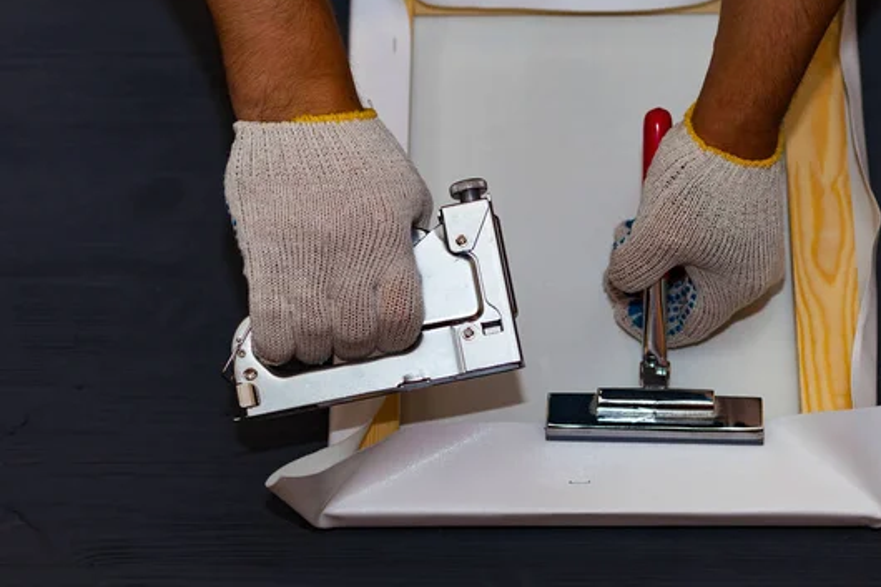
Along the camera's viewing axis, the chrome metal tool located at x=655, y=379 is 110.4 centimetres out.
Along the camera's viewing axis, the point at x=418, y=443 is 109.3 centimetres out.
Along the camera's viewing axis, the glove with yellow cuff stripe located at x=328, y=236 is 103.4 centimetres out.
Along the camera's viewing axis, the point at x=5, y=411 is 115.9 centimetres out.
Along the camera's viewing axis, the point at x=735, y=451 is 108.9 centimetres out.
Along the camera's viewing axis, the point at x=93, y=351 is 117.4 centimetres out.
